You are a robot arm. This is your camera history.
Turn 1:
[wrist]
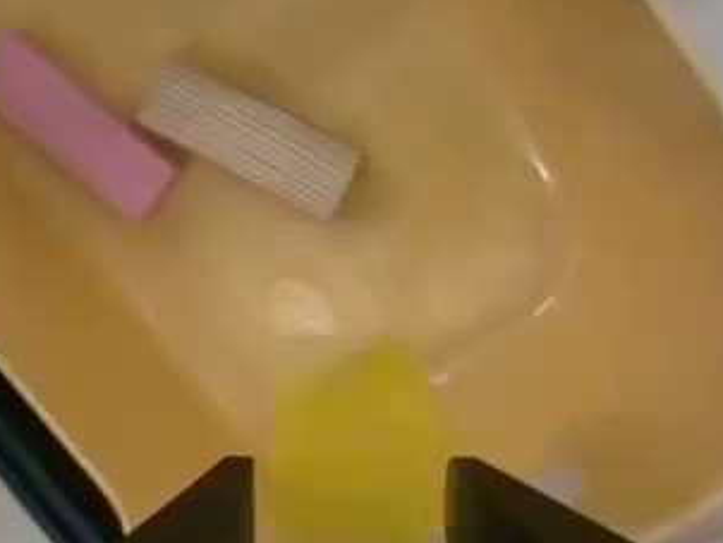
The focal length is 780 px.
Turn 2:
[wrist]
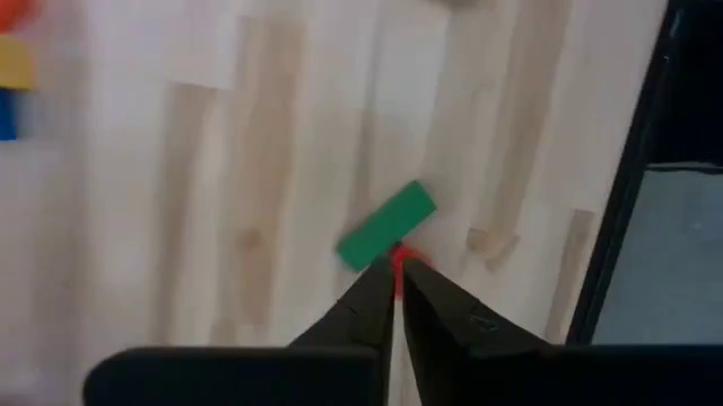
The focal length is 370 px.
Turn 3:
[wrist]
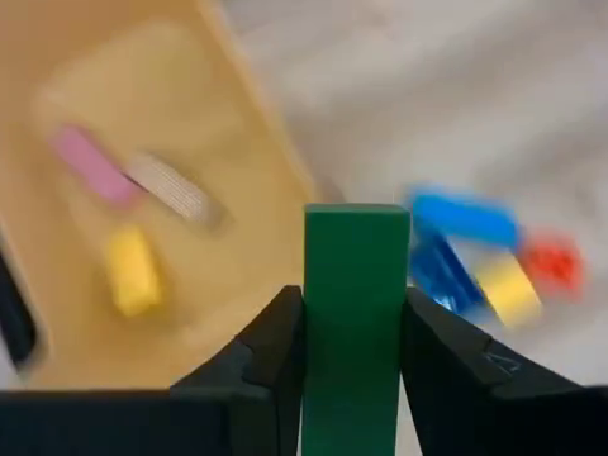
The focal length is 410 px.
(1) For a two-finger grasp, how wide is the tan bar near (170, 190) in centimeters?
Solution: 2.5
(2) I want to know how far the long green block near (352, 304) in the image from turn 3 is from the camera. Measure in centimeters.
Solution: 9.1
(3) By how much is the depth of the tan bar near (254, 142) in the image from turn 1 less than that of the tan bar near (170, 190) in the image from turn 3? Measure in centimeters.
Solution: 5.3
